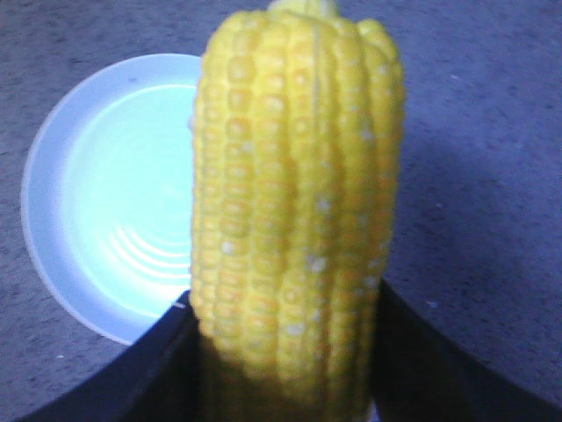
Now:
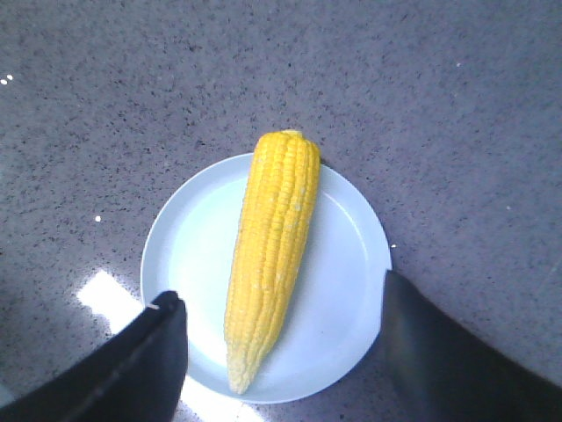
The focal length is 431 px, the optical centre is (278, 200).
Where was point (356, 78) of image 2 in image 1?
out of view
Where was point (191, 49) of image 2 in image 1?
out of view
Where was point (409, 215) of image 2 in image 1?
hidden
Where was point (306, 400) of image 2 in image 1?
hidden
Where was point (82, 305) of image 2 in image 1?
out of view
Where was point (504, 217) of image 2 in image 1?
[457, 95]
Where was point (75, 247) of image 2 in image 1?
out of view
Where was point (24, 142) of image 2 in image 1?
out of view
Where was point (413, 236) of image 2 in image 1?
hidden
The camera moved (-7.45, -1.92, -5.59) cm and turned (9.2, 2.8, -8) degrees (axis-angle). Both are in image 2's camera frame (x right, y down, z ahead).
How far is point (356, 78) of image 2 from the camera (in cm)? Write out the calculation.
In image 1: out of view, so can't triangulate
Depth ≈ 38.7 cm
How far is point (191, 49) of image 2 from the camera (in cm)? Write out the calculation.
In image 1: out of view, so can't triangulate
Depth ≈ 39.7 cm
